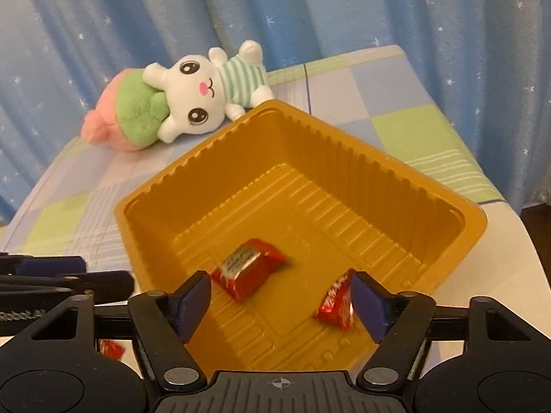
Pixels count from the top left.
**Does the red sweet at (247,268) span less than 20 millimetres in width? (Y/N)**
N

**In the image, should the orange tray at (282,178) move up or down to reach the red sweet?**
down

